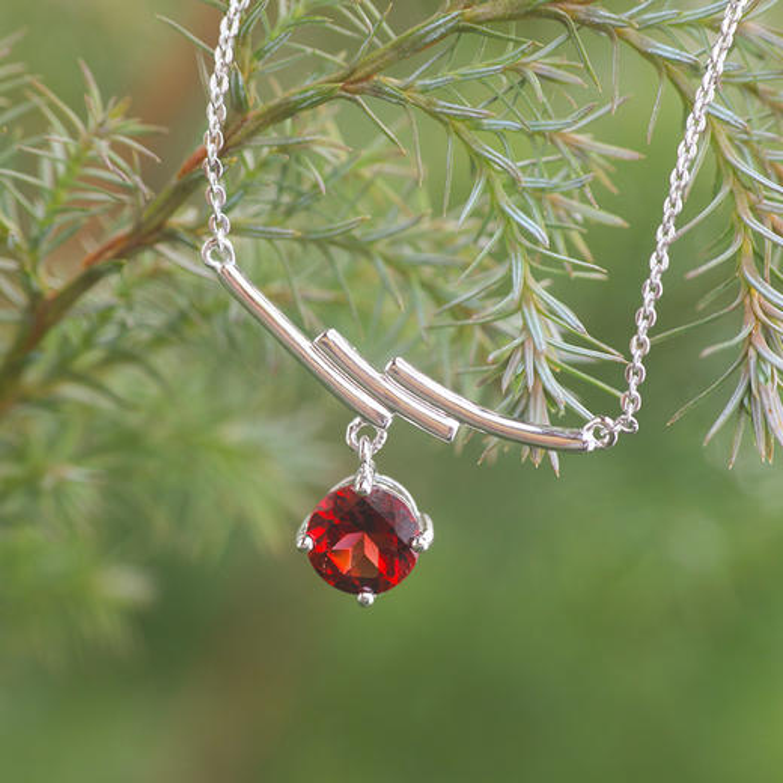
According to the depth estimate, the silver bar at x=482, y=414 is 0.093 meters from the camera.
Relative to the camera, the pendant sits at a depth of 0.101 meters.
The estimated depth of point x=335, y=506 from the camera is 0.101 meters.
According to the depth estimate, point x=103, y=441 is 0.126 meters from the camera.
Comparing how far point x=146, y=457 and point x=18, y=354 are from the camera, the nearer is point x=18, y=354.
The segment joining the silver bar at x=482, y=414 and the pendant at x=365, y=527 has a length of 0.014 meters.
